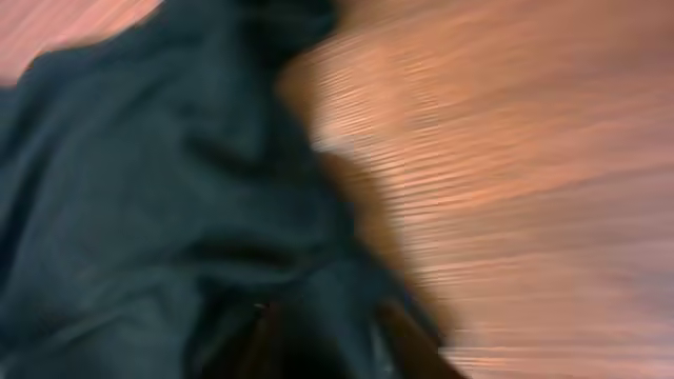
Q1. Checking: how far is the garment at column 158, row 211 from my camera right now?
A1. 24.5 cm.

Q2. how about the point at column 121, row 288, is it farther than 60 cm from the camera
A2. No.

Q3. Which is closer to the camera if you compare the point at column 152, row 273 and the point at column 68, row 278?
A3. The point at column 152, row 273.

